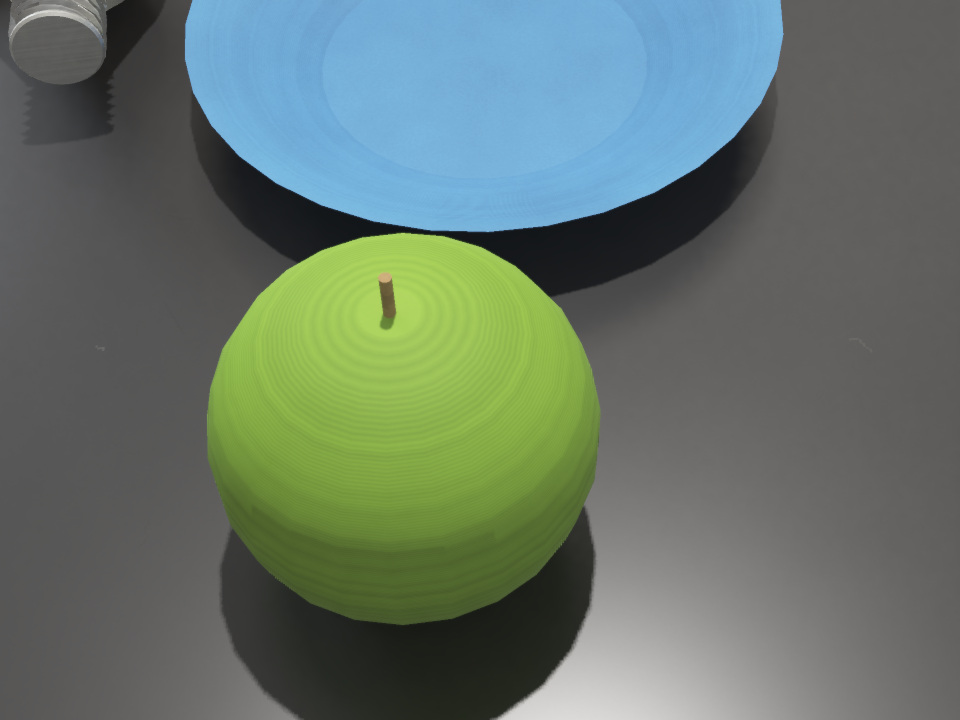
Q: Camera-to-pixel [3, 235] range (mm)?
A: 394 mm.
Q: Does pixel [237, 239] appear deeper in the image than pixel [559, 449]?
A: Yes.
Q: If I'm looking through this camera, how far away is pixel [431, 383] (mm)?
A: 268 mm.
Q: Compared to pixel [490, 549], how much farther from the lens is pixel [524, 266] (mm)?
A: 105 mm.
